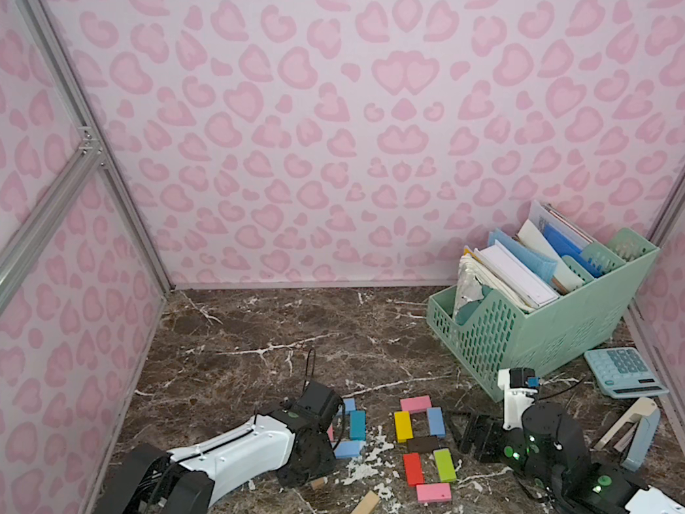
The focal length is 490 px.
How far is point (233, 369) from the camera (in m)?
1.09
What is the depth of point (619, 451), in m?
0.93
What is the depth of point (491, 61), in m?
0.88
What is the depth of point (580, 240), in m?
0.96
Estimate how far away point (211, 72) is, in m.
0.89
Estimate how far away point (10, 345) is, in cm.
76.9
